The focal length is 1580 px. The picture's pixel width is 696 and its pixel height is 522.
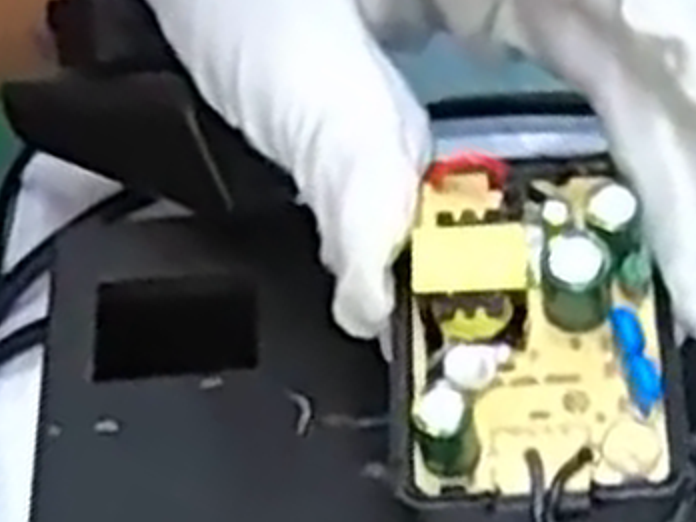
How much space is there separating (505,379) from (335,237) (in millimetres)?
35

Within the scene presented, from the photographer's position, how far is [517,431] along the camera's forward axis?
21.9 centimetres

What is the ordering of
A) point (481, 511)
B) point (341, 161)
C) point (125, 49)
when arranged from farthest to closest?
point (125, 49) > point (341, 161) > point (481, 511)

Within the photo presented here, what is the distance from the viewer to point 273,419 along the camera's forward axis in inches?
11.37

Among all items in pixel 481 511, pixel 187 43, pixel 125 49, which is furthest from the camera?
pixel 125 49

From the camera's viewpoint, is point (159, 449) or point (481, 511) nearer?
point (481, 511)

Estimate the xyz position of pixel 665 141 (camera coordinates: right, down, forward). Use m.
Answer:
(0.045, -0.017, 0.224)

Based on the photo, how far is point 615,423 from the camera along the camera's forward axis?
0.713 feet

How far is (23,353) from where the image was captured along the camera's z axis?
364 millimetres

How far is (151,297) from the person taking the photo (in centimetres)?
31.4

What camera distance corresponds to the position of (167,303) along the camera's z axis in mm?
315

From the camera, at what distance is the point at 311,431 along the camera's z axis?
11.28 inches

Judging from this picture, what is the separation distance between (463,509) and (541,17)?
3.01 inches

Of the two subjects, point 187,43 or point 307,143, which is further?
point 187,43

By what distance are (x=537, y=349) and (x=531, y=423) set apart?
1.1 centimetres

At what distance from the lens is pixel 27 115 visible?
342 mm

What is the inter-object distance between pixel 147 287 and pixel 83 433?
1.38 inches

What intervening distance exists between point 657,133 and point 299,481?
0.099m

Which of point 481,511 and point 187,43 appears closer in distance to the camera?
point 481,511

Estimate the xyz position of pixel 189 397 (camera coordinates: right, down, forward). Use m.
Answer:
(-0.029, 0.025, 0.292)

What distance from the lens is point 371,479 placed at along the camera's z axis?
28.2cm

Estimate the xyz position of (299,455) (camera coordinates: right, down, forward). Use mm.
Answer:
(-9, 35, 286)

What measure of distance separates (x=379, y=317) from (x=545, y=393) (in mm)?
27
